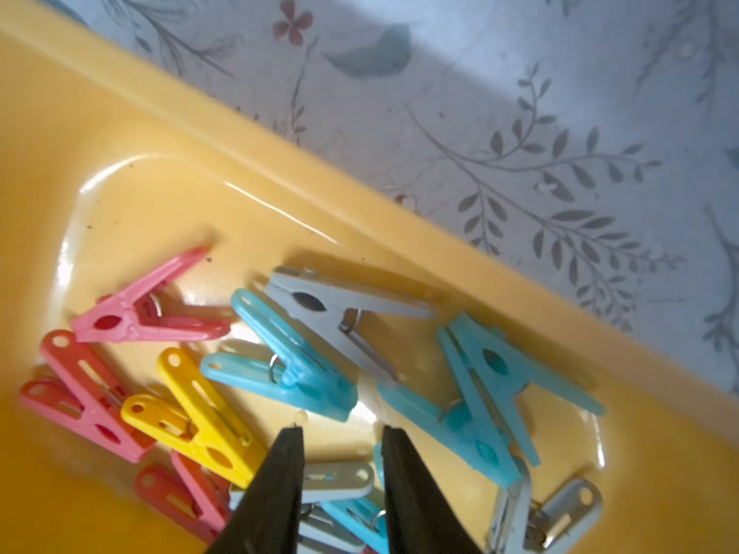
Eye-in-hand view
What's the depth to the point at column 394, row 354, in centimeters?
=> 11.6
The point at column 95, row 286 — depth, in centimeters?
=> 11.0
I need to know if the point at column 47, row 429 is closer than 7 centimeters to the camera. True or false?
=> False
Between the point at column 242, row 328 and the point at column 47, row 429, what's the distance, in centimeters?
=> 9.6
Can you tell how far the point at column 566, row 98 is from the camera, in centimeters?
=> 10.3
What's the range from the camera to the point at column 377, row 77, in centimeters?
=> 10.1
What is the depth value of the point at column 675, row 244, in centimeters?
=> 11.3
